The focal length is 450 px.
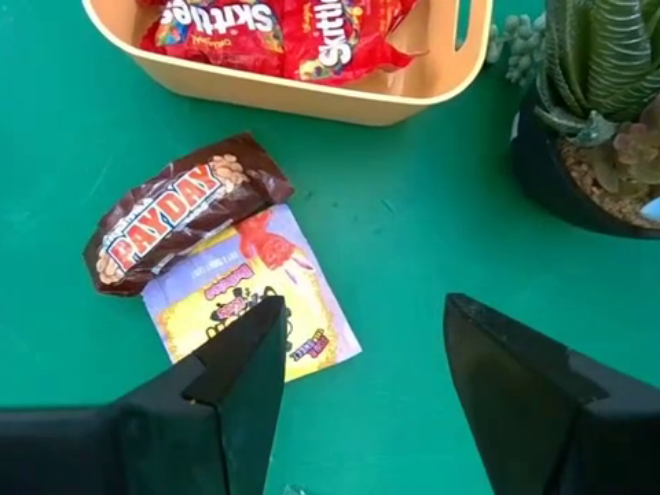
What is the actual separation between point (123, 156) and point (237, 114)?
0.06 metres

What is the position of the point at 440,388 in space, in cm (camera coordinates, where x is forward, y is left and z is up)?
(22.7, -5.6, -7.1)

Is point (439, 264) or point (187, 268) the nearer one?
point (187, 268)

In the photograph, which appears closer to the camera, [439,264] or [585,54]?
[585,54]

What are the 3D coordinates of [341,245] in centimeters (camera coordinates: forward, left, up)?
(22.3, -0.6, 0.1)

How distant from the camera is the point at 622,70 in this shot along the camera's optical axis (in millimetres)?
152

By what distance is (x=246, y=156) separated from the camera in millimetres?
206

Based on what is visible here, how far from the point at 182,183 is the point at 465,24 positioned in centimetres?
15.1

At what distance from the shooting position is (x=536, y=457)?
69mm

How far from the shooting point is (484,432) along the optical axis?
0.282 ft

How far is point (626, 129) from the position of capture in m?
0.15

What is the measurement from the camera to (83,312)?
20.1 centimetres

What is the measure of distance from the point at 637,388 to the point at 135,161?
0.21 metres

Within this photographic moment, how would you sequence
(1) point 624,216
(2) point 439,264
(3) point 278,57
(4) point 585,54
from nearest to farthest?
1. (4) point 585,54
2. (1) point 624,216
3. (3) point 278,57
4. (2) point 439,264

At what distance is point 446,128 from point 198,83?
0.13 m

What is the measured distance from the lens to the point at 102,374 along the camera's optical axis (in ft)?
0.66

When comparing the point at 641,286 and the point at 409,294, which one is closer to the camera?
the point at 409,294

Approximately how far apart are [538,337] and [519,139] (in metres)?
0.16

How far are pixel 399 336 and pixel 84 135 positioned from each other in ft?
0.59

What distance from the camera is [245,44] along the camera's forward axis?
0.663 ft

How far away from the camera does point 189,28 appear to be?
192 mm

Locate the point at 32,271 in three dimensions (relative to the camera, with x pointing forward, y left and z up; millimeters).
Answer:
(199, 136, -11)

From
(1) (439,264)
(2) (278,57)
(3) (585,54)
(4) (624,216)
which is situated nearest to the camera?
(3) (585,54)
